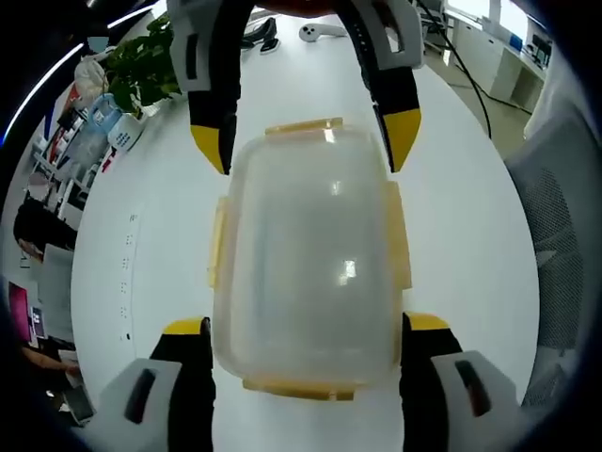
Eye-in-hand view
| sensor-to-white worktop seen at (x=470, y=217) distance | 6.0 inches. |
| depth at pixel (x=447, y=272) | 5.7 inches. |
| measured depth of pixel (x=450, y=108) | 8.1 inches. |
